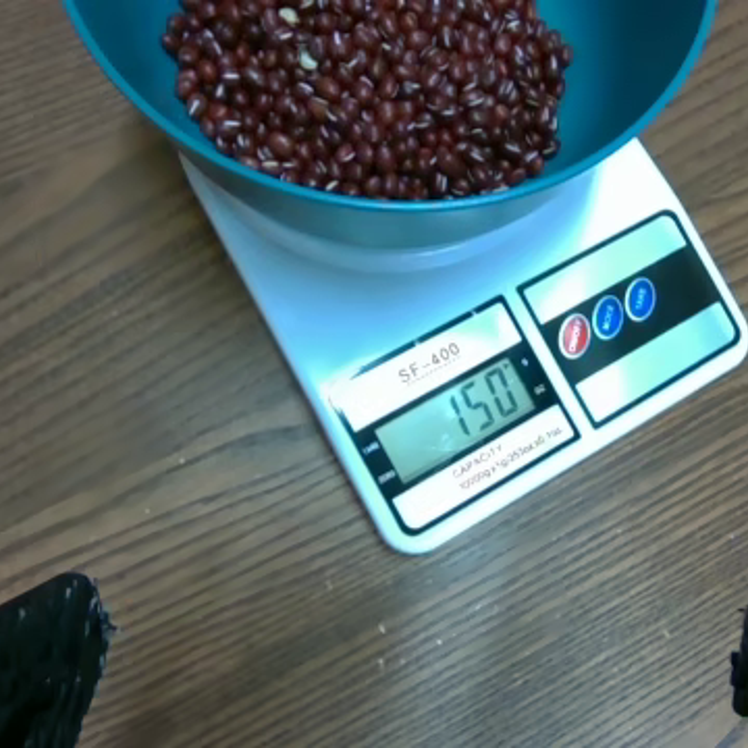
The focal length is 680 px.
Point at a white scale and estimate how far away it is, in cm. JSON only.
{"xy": [489, 352], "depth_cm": 22.8}
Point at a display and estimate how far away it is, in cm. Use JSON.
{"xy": [453, 422], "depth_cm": 22.4}
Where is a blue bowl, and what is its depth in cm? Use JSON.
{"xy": [636, 38], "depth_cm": 20.2}
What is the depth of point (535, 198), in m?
0.161
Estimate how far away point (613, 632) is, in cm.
23.1
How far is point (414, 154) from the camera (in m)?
0.205
